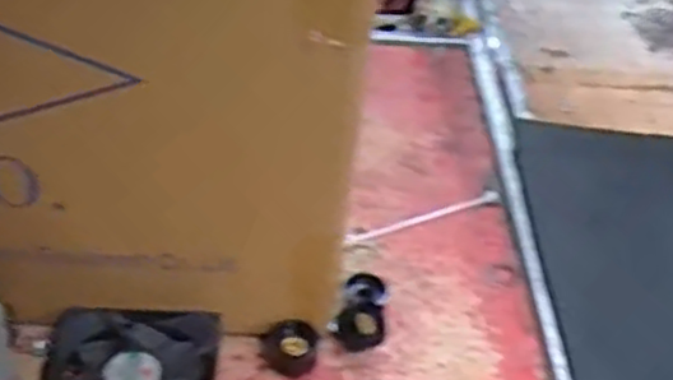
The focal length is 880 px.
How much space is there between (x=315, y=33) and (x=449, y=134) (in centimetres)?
34.0

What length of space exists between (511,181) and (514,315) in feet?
0.41

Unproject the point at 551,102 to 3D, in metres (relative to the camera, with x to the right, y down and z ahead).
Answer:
(0.183, -0.074, 0.752)

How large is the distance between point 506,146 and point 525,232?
0.317 ft

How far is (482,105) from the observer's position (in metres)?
0.74

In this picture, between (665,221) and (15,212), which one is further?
(665,221)

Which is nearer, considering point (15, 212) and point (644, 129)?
point (15, 212)

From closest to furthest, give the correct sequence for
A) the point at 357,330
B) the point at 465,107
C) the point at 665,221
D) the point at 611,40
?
the point at 357,330
the point at 665,221
the point at 465,107
the point at 611,40

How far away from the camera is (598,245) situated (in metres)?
0.62

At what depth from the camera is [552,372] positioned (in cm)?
54.0

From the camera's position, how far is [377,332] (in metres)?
0.55

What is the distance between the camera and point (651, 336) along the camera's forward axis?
56.7 cm

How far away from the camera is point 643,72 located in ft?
2.67

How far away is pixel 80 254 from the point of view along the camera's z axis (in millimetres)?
501

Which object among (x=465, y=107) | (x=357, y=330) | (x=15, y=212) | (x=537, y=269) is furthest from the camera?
(x=465, y=107)

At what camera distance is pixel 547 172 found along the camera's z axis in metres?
0.67

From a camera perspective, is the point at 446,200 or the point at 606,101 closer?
the point at 446,200

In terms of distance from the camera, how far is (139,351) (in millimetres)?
518

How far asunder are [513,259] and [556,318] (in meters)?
0.06

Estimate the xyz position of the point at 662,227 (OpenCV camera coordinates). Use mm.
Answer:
(241, 28, 652)

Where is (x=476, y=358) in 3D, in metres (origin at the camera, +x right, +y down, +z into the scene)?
(0.088, 0.106, 0.549)

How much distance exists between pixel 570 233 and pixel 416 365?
161 mm

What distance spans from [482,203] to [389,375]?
0.18m
